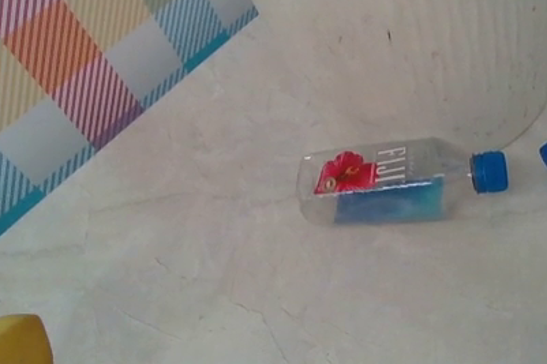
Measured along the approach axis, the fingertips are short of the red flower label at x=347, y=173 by 30 cm.
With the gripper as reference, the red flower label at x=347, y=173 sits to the right.
